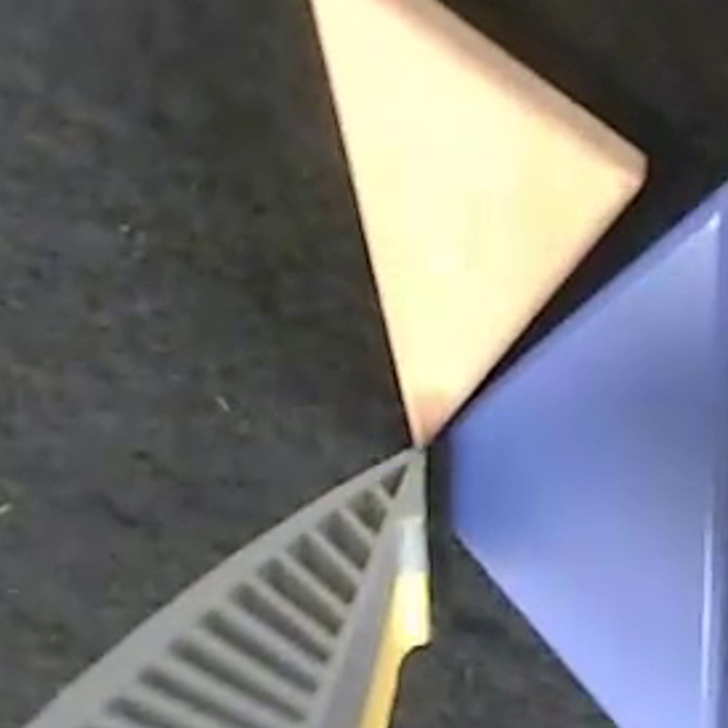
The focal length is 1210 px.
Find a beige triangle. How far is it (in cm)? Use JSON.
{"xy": [450, 187], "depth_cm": 10.9}
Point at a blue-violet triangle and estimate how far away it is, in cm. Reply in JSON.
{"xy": [623, 506], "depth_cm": 11.3}
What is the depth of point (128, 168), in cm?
11.5
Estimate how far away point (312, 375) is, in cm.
12.3
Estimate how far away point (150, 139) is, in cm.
11.4
